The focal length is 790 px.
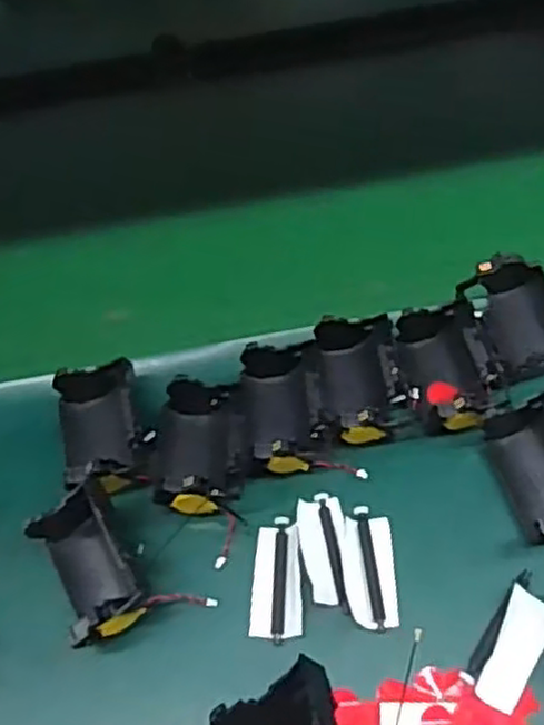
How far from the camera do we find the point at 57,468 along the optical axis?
48.6 centimetres

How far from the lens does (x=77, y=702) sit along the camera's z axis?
16.89 inches

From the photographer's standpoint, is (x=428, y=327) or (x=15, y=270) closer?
(x=428, y=327)

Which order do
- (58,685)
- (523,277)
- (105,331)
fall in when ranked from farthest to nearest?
(105,331), (523,277), (58,685)

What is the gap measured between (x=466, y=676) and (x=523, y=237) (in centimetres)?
31.2

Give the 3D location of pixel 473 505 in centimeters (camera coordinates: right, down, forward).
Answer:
(11.3, 7.9, 44.7)

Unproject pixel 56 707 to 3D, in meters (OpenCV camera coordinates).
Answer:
(-0.107, 0.171, 0.430)

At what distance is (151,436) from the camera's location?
1.547 ft

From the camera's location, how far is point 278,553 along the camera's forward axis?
1.458 ft

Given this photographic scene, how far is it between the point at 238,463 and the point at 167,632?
93mm

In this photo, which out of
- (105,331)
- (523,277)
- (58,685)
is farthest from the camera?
(105,331)

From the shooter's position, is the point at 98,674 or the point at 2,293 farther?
the point at 2,293

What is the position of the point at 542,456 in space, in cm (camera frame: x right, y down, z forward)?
(15.2, 5.2, 44.2)

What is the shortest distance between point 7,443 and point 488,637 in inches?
11.64

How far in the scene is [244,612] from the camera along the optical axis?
0.435 m

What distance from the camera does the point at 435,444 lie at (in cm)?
46.6

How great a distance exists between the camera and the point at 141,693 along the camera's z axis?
1.403 ft

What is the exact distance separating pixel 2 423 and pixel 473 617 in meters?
0.295

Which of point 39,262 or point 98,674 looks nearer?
point 98,674

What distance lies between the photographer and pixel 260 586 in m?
0.439

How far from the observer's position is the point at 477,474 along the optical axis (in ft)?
1.490

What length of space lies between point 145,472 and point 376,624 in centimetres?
15.2

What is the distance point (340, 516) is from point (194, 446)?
93 millimetres
